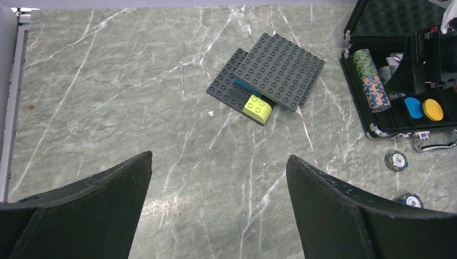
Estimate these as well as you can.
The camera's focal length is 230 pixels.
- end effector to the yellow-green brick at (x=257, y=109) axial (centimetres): 21.9
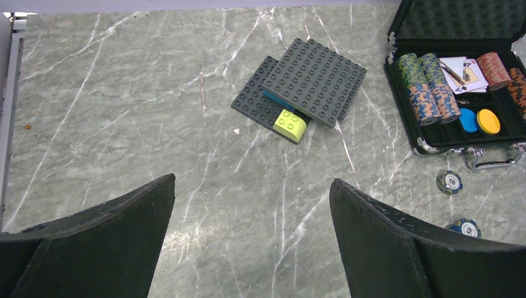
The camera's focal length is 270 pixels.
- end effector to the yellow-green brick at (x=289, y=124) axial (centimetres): 22.0
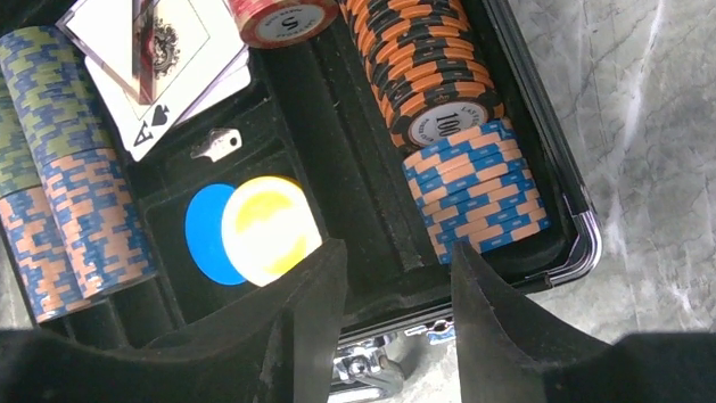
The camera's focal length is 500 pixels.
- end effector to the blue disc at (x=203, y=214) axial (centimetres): 6.3
